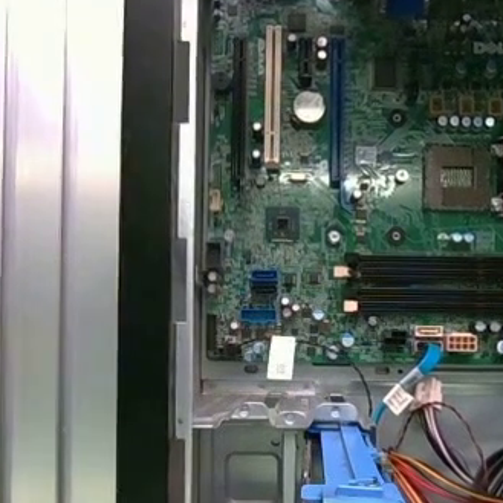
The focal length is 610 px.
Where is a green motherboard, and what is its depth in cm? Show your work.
Location: (361, 237)
Edges: (395, 362), (402, 17)
Span in the image = sqrt((402 - 395)^2 + (362 - 17)^2) = 345 px
Physical span: about 22.0 cm
Distance = focal length * physical span / span in the image = 610 * 22.0 / 345 = 38.9 cm
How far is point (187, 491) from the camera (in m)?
0.230
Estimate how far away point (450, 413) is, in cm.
38.9
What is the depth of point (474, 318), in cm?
37.9
